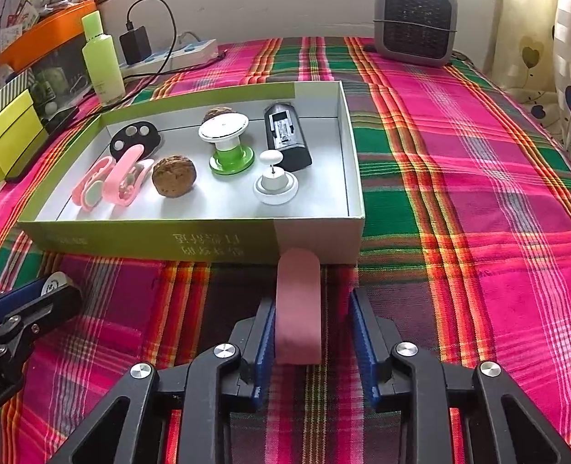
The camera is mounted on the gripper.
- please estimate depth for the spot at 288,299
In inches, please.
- About 4.2 in
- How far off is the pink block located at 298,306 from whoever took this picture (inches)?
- About 4.1 in
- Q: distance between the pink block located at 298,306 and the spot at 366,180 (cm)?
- About 10.5 cm
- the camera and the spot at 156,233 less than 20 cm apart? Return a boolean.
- True
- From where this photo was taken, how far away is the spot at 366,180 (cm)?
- About 17.5 cm
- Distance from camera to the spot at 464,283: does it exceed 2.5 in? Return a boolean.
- True
